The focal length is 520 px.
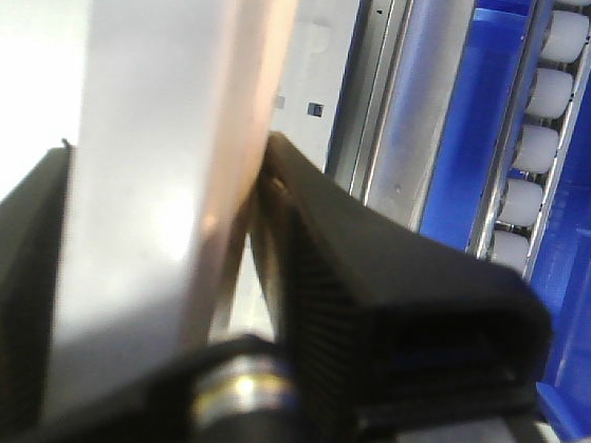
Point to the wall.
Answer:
[17,66]

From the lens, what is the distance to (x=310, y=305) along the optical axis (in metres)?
0.08

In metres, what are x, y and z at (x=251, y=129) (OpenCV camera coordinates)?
(-0.008, -0.016, 0.092)

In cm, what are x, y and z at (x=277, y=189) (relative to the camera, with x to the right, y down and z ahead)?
(-0.4, -0.6, 10.0)

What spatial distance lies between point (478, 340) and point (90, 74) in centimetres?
6.6

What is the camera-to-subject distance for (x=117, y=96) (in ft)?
0.26

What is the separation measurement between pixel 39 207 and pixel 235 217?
33 millimetres

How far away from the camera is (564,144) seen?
30.4cm

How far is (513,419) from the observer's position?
63mm

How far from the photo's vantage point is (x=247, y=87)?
8.4 cm

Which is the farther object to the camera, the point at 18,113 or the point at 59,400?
the point at 18,113

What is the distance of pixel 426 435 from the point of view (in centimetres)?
6.1

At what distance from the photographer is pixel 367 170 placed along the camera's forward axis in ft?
0.94

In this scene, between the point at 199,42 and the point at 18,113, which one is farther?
the point at 18,113

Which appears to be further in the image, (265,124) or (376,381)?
(265,124)

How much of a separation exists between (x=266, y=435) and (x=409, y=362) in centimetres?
2.0

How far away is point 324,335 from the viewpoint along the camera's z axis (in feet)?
0.25
